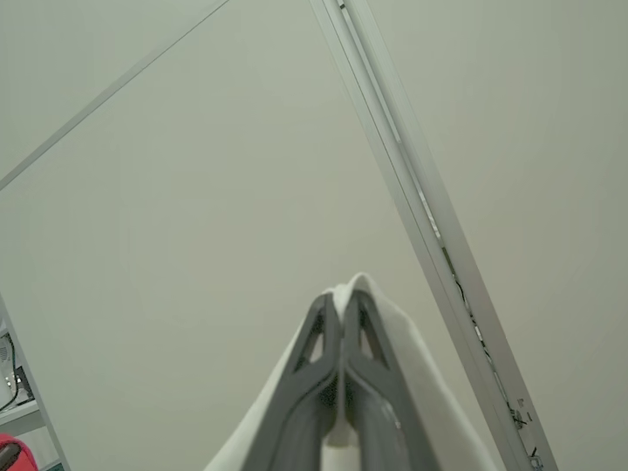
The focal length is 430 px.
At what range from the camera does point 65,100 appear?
2.678 feet

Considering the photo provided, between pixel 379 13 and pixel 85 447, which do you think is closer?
pixel 379 13

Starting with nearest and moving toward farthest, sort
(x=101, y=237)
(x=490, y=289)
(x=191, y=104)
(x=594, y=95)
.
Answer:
1. (x=594, y=95)
2. (x=490, y=289)
3. (x=191, y=104)
4. (x=101, y=237)

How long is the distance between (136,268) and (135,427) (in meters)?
0.331

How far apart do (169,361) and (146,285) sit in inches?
5.74

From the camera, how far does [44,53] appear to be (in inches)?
32.57

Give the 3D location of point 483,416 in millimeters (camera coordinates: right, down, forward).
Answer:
(236, 252, 585)

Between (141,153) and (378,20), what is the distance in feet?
1.481

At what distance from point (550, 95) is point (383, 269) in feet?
1.007

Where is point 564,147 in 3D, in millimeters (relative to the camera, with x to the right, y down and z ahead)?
(304, -106, 502)

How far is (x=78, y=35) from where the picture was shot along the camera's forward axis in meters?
0.781

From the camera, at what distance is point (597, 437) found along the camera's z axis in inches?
20.75

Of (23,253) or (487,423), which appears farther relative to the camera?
(23,253)

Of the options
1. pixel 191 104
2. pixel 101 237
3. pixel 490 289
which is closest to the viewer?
pixel 490 289

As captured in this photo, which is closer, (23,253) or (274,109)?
(274,109)

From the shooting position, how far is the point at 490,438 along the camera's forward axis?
584 mm

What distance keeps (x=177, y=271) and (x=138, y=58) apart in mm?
365

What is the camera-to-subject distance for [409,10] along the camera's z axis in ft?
1.816

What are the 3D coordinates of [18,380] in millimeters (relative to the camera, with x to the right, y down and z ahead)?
(-801, 395, 1194)

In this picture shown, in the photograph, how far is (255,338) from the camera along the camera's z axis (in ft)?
2.348

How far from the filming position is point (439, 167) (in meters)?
0.571

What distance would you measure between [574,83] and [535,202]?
0.482 ft

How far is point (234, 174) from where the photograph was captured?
26.97 inches
